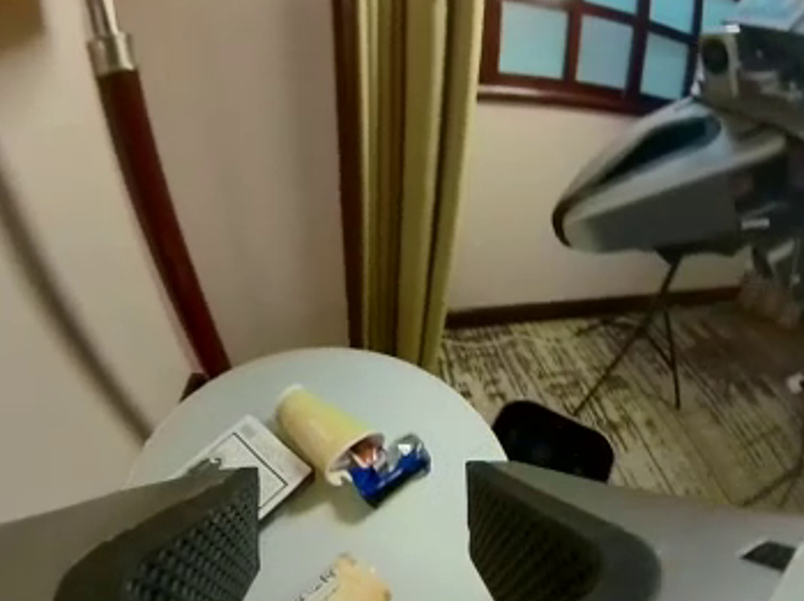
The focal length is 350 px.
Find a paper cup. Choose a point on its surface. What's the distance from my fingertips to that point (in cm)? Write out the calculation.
Where the fingertips would meet: pixel (381, 456), depth ≈ 11.0 cm
Paper cup: pixel (323, 434), depth ≈ 37.6 cm
Forward = object depth − fingertip depth = 37.6 − 11.0 = 26.6 cm
Right of the fingertips ≈ -4.6 cm
Down from the fingertips ≈ 10.1 cm
Distance = √(forward² + right² + down²) = √(26.6² + (-4.6)² + 10.1²) = 28.8 cm
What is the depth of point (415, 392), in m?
0.511
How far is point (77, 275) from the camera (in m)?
0.609
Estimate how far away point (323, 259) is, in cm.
91.7
